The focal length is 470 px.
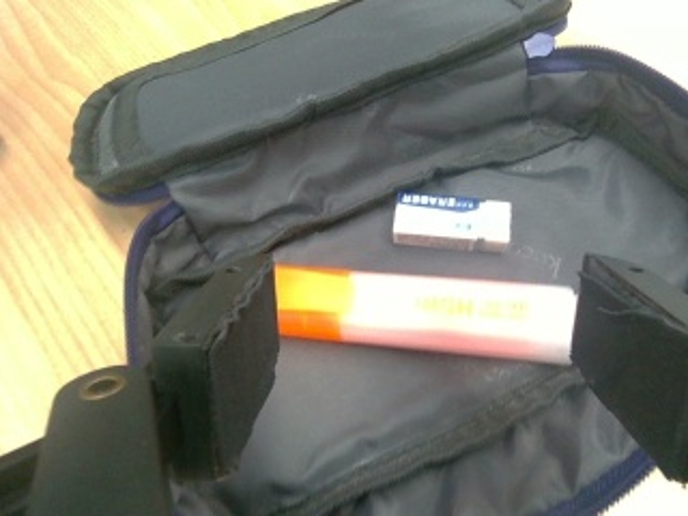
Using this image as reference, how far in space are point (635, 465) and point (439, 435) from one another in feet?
0.18

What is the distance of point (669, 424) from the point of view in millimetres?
68

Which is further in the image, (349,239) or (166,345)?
(349,239)

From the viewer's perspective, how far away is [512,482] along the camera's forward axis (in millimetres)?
130

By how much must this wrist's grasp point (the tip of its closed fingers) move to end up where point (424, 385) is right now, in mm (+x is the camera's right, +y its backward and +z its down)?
(8, -42, 36)

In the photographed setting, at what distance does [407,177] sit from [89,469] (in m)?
0.16

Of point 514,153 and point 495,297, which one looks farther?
point 514,153

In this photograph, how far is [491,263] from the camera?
0.563ft

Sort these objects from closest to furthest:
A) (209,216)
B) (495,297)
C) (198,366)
1. (198,366)
2. (495,297)
3. (209,216)

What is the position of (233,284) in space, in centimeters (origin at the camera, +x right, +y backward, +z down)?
(-2.0, -8.9, 0.5)

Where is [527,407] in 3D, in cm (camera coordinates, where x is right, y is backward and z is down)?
(5.8, -14.2, 4.7)

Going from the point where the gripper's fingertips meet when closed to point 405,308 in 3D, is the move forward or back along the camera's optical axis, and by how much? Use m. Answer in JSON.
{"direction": "forward", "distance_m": 0.041}

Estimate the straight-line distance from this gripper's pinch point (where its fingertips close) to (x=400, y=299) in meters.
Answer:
0.04

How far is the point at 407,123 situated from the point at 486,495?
140mm

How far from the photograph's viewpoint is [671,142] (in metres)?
0.17

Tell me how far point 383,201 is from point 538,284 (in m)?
0.07

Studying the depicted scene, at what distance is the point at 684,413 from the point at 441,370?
9.2 centimetres

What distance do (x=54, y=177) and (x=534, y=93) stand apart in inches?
8.75

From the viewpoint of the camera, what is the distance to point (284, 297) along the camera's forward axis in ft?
0.52

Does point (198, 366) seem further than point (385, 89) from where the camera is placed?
No

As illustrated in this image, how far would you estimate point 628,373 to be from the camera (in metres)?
0.08

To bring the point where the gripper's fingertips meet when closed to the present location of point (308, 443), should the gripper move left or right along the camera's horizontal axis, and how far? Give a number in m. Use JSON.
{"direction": "left", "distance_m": 0.030}

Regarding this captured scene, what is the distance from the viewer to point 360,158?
194 millimetres

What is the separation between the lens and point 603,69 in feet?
0.58

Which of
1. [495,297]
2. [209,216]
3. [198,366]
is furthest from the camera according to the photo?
[209,216]

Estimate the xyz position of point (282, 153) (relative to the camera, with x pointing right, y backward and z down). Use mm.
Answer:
(-24, -187, -41)

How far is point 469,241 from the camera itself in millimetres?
171
